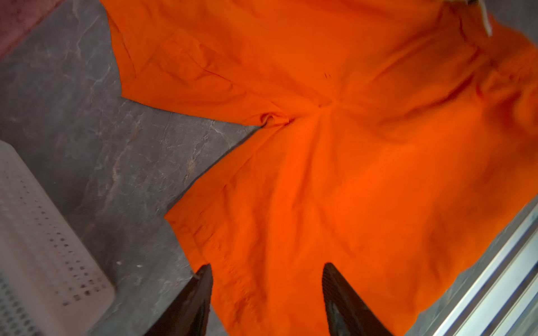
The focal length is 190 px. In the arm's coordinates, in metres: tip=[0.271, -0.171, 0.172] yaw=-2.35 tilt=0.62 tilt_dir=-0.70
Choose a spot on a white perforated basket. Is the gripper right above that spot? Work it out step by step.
White perforated basket: pixel (57, 289)
Where the gripper would land: (272, 226)
Error right in the image ≈ -0.209 m
Error up in the image ≈ -0.046 m
Image right, in the arm's axes = (cos(yaw), sin(yaw)) = (cos(-2.35), sin(-2.35)) = (-0.703, -0.711)
Image up, in the arm's axes = (-sin(yaw), cos(yaw)) = (0.711, -0.703)
Move = error right * image right + error up * image up = -0.209 * (-0.703, -0.711) + (-0.046) * (0.711, -0.703) = (0.114, 0.181) m
Target = tip + move = (0.271, -0.171) + (0.114, 0.181) = (0.385, 0.010) m
Distance to move = sqrt(0.114^2 + 0.181^2) = 0.214 m
Lined up (within 0.02 m)? 0.214 >= 0.02, so no
